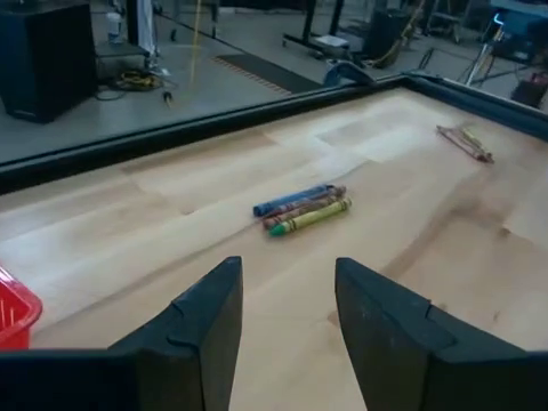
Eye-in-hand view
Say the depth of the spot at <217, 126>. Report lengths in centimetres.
Around 40.7 cm.
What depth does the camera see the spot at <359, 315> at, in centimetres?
Around 8.7 cm.
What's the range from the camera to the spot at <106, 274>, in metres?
Around 0.228 m.
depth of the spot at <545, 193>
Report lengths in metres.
Around 0.430 m.
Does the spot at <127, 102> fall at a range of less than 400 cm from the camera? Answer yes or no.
Yes.
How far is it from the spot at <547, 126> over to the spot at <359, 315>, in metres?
Around 0.654 m.
